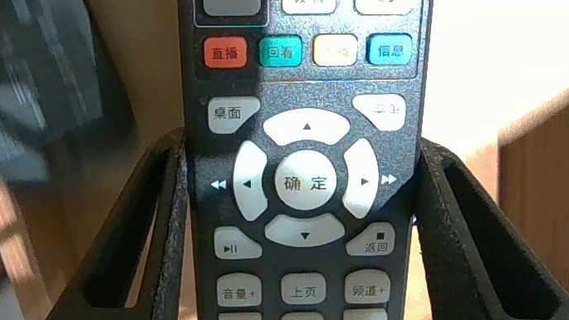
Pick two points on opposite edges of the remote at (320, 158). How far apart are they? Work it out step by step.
Actual span ≈ 5.0 cm
Edges: (188, 158), (417, 158)
Span in pixels = 417 - 188 = 229 px
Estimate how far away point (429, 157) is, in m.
0.121
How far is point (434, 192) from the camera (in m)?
0.111
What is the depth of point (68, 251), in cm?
25.8
